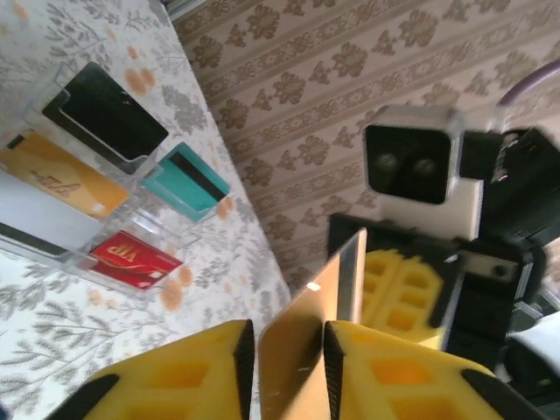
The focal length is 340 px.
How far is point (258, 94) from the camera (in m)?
0.733
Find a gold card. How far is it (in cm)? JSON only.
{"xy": [57, 171], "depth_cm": 25.1}
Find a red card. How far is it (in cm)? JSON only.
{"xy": [136, 263], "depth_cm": 33.7}
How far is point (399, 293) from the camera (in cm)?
14.5
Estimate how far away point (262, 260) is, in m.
0.694
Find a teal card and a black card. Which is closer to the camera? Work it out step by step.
Teal card: pixel (185, 185), depth ~ 35.0 cm
Black card: pixel (106, 112), depth ~ 27.0 cm
Compare the depths: 27.0 < 35.0
Answer: black card
